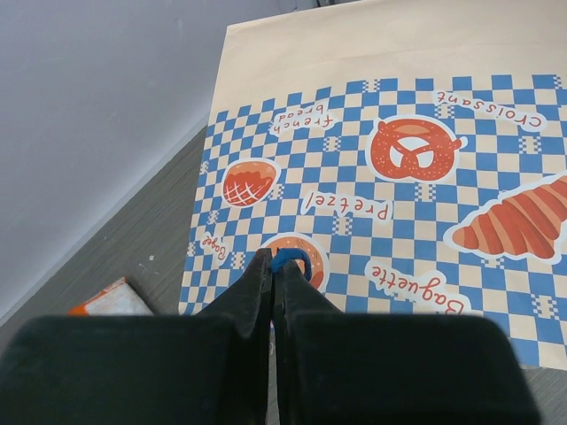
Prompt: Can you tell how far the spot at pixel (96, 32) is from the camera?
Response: Maybe 38 cm.

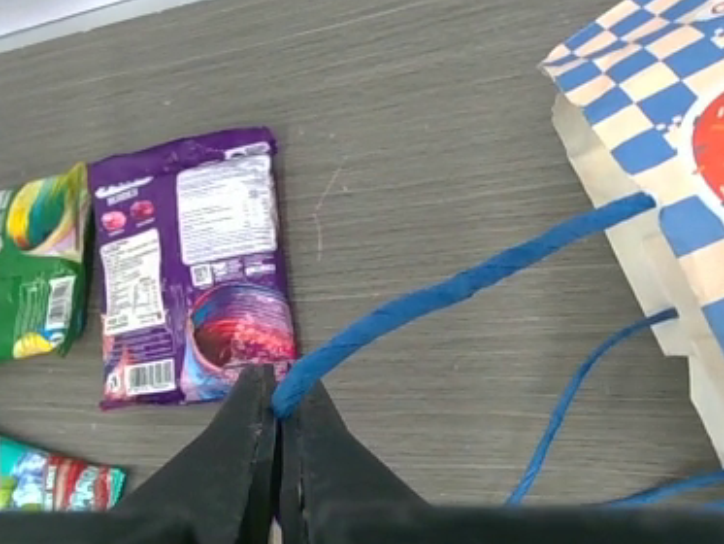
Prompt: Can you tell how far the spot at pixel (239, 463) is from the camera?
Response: Maybe 9 cm.

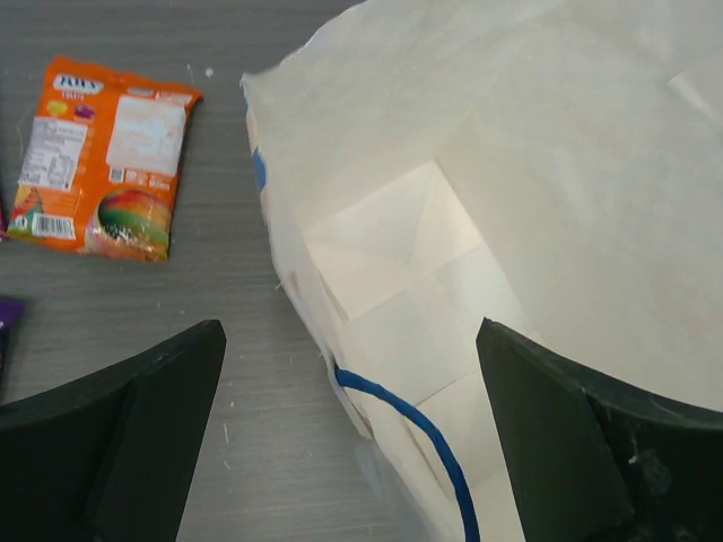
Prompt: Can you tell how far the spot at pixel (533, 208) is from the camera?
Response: Maybe 34 cm.

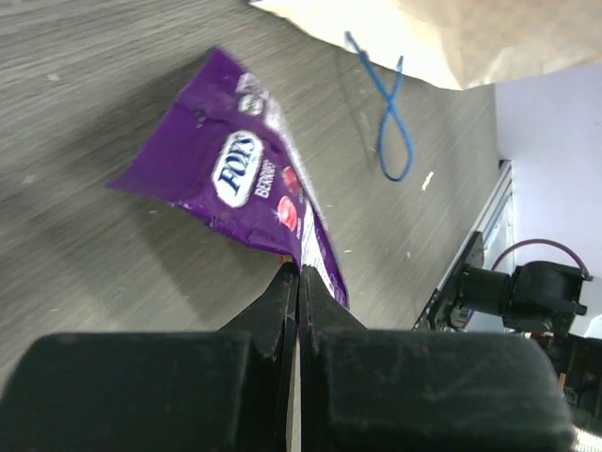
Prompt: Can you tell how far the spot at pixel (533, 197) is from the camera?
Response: Maybe 73 cm.

